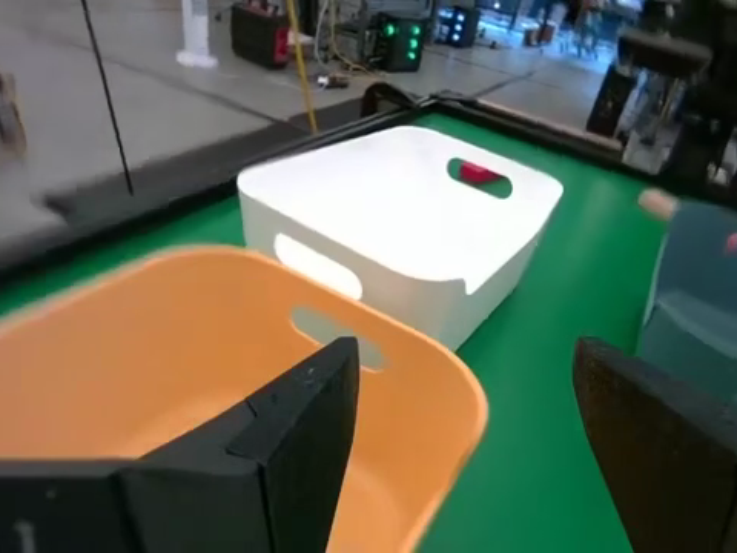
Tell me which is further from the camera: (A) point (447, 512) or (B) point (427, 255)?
(B) point (427, 255)

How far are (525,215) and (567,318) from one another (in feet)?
0.27

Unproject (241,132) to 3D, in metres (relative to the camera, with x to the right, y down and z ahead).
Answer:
(-0.700, -0.803, 2.865)

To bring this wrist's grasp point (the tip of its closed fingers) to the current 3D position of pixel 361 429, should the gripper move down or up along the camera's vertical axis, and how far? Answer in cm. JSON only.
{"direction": "down", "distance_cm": 4.7}

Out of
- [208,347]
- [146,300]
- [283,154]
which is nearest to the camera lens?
[146,300]

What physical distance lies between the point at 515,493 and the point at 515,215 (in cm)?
21.1

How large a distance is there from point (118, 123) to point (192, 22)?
1507mm

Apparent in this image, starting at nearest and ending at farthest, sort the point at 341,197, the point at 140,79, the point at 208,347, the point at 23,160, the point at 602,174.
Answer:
the point at 208,347, the point at 341,197, the point at 602,174, the point at 23,160, the point at 140,79

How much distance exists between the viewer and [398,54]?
468.0cm

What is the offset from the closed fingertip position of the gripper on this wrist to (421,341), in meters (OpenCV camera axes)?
(-0.001, 0.005, 0.080)

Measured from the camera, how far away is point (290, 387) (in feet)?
0.27

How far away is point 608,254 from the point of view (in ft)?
1.47

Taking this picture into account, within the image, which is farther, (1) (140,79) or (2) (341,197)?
(1) (140,79)

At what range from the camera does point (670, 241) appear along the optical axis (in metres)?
0.37

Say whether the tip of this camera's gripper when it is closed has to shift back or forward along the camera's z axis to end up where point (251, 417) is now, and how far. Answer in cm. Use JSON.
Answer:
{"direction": "back", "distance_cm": 3.7}

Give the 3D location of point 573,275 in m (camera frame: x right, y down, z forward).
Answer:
(0.173, -0.001, 0.404)

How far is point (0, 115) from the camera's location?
2464 mm

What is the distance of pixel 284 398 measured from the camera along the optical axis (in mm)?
76

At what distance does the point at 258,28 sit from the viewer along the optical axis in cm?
397.9

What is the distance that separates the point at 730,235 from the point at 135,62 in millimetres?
4095

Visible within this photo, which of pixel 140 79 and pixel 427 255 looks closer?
pixel 427 255

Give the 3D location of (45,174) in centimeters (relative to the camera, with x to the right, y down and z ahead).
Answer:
(-133.4, -42.4, 219.2)

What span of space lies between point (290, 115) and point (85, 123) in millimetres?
1116

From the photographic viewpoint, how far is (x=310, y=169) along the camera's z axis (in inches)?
12.41

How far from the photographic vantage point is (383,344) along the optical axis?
200mm

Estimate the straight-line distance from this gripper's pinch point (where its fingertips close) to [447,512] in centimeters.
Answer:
14.1

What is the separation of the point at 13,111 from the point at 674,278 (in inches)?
116.72
